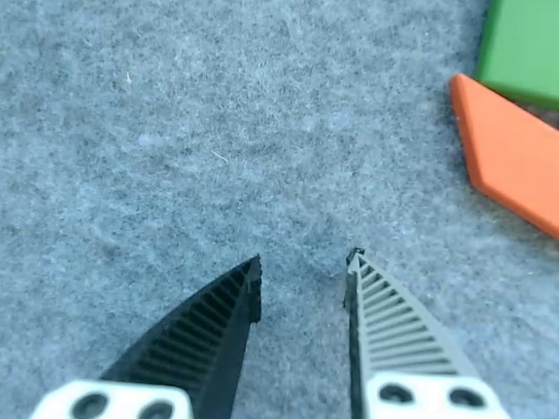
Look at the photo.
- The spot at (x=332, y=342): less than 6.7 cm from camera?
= Nope
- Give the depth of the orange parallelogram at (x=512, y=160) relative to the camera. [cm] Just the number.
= 11.7
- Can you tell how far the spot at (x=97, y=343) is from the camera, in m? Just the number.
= 0.134
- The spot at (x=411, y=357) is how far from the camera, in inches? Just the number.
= 3.3
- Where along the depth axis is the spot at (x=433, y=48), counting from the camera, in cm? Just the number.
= 13.0
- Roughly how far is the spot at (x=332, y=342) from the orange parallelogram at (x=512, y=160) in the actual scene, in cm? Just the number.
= 7.6
